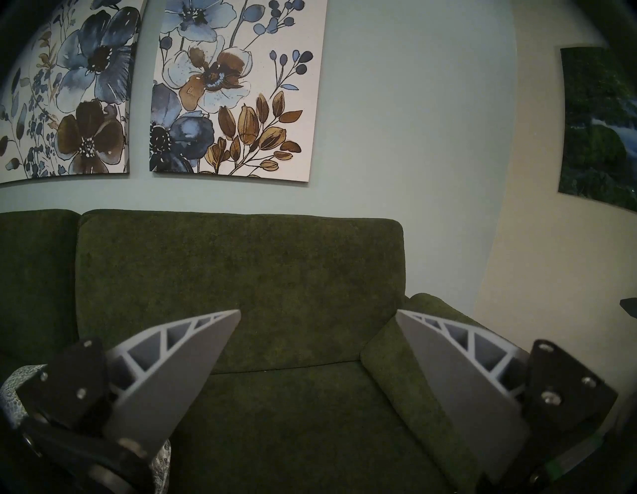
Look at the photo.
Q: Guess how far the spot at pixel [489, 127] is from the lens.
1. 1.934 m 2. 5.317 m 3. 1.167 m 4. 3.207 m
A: 3. 1.167 m
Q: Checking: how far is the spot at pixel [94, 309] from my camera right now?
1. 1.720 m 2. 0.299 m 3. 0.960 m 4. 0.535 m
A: 4. 0.535 m
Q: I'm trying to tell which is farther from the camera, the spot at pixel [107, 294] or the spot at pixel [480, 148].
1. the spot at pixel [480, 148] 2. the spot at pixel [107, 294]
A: 1. the spot at pixel [480, 148]
